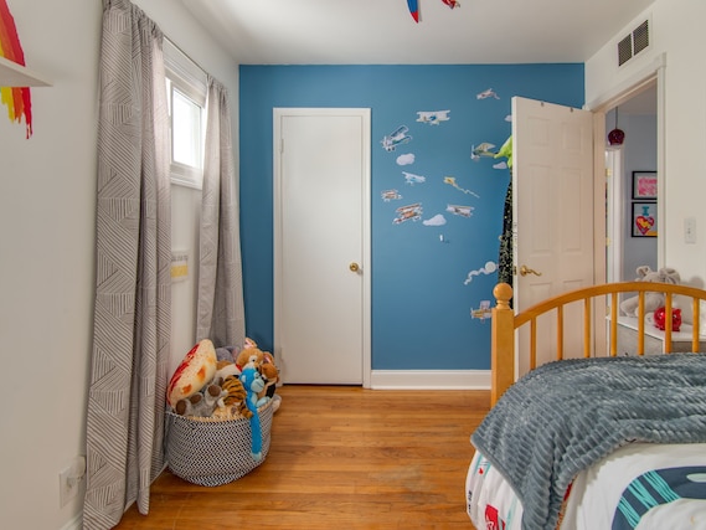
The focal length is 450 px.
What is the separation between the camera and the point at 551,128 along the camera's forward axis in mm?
2861

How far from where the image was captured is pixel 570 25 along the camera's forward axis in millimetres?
2689

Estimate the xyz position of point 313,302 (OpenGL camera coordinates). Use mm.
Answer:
(-295, -277, -3352)

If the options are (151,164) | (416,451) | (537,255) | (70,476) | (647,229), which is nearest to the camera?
(70,476)

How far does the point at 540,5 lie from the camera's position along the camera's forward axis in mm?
2452

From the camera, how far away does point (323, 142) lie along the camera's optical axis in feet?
10.8

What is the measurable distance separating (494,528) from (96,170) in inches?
71.4

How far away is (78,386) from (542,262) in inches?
98.8

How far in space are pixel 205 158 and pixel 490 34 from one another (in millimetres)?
1896

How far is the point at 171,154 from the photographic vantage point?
7.61ft

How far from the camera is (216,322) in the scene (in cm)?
280

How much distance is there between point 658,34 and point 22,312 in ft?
10.2

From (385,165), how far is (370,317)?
1.12m

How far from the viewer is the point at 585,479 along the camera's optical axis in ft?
3.32

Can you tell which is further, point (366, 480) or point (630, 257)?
point (630, 257)

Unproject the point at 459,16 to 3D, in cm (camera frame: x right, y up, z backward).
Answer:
(60, 141, -256)

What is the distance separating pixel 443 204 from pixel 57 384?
2.58m

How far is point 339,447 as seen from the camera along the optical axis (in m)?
2.40

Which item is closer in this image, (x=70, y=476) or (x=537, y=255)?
(x=70, y=476)

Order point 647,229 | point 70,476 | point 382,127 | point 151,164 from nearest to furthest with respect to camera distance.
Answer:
point 70,476, point 151,164, point 382,127, point 647,229

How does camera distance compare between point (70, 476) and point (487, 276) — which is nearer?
point (70, 476)

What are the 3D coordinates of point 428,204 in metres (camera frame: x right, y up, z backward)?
(0.55, 0.44, -3.30)

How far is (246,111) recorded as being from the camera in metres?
3.32
